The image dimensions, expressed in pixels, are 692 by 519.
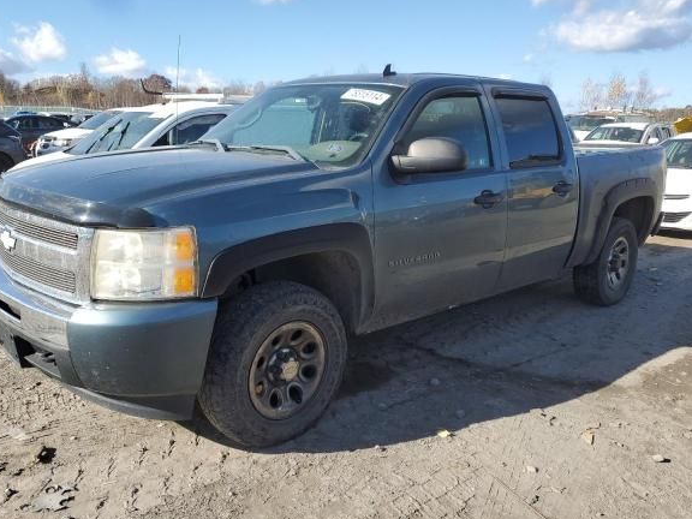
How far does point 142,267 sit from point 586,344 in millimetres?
3676

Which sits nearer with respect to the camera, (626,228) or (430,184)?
(430,184)

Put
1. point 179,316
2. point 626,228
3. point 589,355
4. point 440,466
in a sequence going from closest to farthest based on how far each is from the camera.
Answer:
point 179,316 < point 440,466 < point 589,355 < point 626,228

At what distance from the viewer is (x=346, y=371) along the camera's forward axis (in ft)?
14.2

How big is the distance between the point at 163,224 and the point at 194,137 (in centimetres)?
557

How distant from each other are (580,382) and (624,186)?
2.12m

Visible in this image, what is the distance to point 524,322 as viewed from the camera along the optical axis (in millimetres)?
5549

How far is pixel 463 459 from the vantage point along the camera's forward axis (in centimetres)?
335

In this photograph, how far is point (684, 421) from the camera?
391 centimetres

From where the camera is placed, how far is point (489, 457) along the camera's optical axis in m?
3.38

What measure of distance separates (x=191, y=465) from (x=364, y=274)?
4.34ft

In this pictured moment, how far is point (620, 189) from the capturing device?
5643 mm

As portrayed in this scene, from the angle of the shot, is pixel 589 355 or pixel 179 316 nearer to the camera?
pixel 179 316

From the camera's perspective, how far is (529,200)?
4615 mm

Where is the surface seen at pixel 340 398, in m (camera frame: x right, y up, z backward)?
(-0.03, -0.84, -3.93)

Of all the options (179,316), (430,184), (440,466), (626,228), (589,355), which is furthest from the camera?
(626,228)

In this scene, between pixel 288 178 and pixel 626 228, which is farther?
pixel 626 228

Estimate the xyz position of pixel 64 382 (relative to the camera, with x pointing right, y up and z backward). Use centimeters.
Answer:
(-130, -57, -296)

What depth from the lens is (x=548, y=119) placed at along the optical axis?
5120 mm

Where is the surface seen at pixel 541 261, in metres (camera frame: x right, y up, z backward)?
(1.47, -0.01, -4.95)

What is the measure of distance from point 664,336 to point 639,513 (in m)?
2.77

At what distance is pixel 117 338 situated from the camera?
106 inches

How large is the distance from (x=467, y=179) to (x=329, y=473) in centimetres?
202
